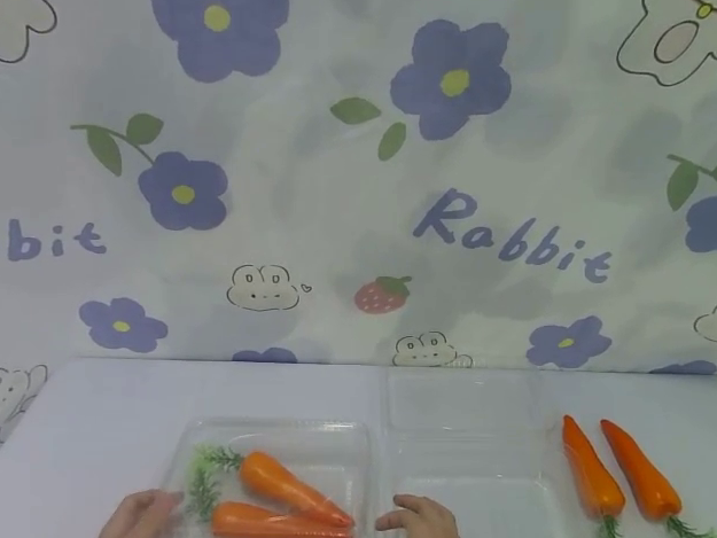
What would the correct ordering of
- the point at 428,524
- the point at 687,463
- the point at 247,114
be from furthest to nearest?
the point at 687,463 > the point at 247,114 > the point at 428,524

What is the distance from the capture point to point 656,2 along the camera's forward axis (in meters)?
0.46

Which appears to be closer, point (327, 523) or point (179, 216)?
point (327, 523)

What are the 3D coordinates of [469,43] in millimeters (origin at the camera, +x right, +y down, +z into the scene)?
(101, -225, 490)

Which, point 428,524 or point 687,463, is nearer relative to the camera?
point 428,524

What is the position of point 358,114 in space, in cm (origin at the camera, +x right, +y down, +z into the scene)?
(0.1, -17.1, 54.6)

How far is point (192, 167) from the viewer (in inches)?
23.04

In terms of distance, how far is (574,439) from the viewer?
2.164 feet

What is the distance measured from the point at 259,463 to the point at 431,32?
20.87 inches

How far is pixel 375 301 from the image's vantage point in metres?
0.71

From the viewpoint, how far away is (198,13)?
483 mm

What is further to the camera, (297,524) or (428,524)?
(297,524)

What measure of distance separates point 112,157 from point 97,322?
0.967 feet

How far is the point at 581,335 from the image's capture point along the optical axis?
0.73 meters

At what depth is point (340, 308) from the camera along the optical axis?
726 mm

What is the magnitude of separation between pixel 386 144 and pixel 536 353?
0.41m

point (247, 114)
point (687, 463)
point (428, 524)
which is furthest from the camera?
point (687, 463)

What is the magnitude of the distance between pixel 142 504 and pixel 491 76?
1.857 ft

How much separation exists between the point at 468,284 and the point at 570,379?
9.74 inches

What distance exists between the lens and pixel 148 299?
2.395 ft

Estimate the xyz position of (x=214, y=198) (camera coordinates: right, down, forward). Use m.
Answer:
(-0.159, -0.086, 0.608)

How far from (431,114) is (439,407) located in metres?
0.42

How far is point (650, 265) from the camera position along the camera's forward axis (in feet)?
2.11
